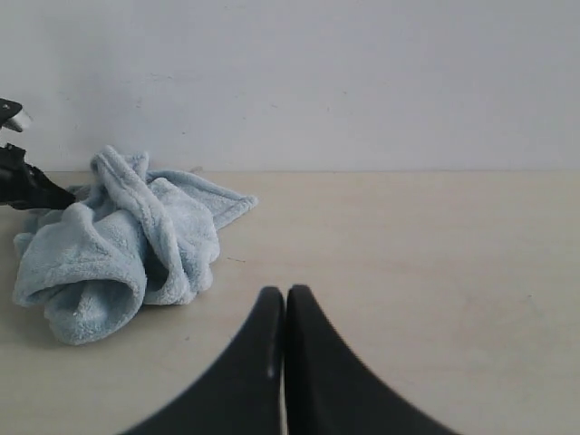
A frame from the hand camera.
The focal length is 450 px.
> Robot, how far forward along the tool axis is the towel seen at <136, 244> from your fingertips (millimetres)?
253mm.
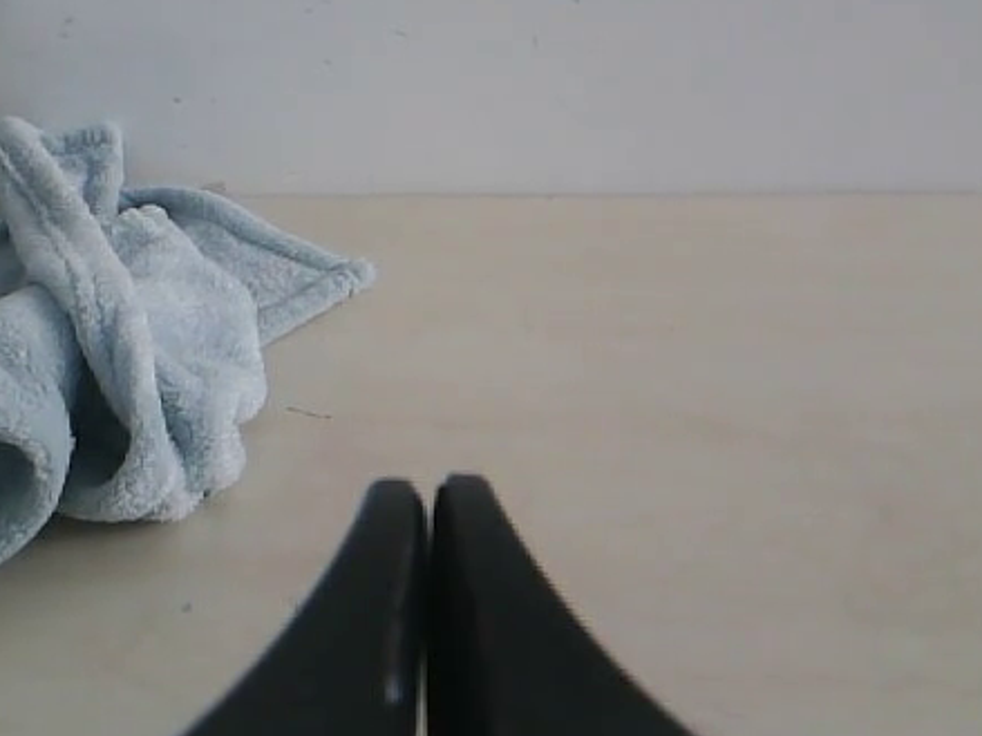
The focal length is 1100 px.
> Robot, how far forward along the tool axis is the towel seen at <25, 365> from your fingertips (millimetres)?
244mm.
